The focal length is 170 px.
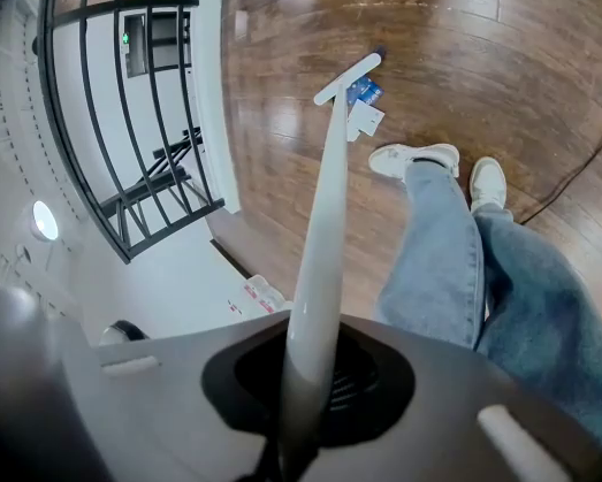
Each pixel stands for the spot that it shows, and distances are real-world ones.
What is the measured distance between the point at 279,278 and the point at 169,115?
5028mm

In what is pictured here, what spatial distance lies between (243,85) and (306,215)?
0.795 m

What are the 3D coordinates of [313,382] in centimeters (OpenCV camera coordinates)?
(0.5, 6.8, 7.2)

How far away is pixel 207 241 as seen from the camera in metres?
2.905

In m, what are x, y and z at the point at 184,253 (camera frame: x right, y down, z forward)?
(-1.956, 0.240, 2.674)

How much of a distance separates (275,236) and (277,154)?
0.643 metres

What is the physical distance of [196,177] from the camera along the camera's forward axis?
1.678 metres

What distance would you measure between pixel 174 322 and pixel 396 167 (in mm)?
2723

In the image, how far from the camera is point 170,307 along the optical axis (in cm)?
203.0

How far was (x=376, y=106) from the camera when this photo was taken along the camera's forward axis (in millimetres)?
413

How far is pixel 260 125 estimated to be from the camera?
78.6 cm

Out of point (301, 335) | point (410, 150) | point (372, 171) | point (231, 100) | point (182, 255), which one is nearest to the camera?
point (301, 335)

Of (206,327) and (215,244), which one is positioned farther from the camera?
(215,244)

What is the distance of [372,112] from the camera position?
43.0cm

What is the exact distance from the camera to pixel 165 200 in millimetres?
3099

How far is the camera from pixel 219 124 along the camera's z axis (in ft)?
3.189

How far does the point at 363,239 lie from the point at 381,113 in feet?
1.713

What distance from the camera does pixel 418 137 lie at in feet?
1.279

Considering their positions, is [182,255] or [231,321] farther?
[182,255]

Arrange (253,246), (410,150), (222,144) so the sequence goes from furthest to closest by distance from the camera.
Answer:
(253,246) > (222,144) > (410,150)

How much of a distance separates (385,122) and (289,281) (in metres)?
1.463

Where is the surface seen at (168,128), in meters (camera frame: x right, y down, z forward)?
(-3.547, -2.840, 3.422)

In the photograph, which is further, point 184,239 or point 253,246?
point 184,239
